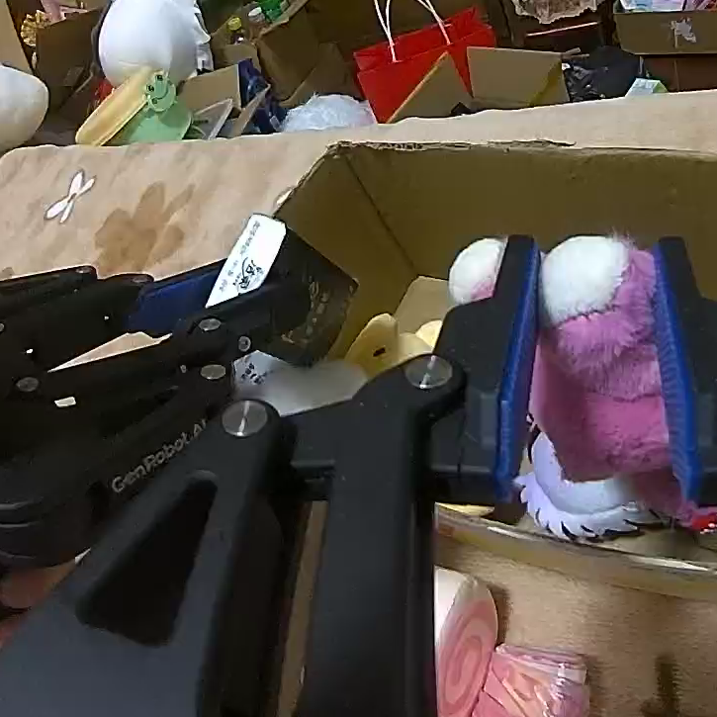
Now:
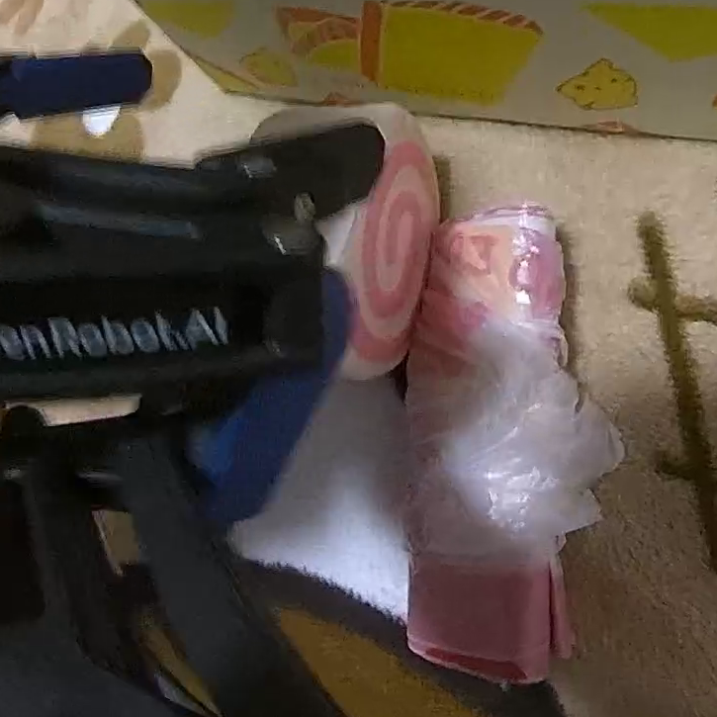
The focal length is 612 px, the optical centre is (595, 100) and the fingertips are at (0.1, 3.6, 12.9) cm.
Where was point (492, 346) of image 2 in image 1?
out of view
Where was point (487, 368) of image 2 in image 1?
out of view
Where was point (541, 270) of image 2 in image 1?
[571, 705]
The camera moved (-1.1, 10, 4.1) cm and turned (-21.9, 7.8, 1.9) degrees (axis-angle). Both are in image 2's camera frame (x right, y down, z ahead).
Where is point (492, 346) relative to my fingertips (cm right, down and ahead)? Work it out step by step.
Same point in image 1: out of view, so can't triangulate
Estimated depth ≈ 14.3 cm
Right of the camera ≈ -2.6 cm
Down from the camera ≈ 6.2 cm
From the fingertips = (right, down, depth) − fingertips = (-2.6, 6.2, 14.3) − (0.1, 3.6, 12.9) = (-2.7, 2.6, 1.4) cm
Is that point where the fingertips would close? no
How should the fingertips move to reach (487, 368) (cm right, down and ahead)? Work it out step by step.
Same point in image 1: out of view, so can't triangulate
Estimated depth ≈ 13.9 cm
Right of the camera ≈ -2.7 cm
Down from the camera ≈ 6.6 cm
From the fingertips = (right, down, depth) − fingertips = (-2.7, 6.6, 13.9) − (0.1, 3.6, 12.9) = (-2.8, 3.0, 1.0) cm
Is that point where the fingertips would close? no
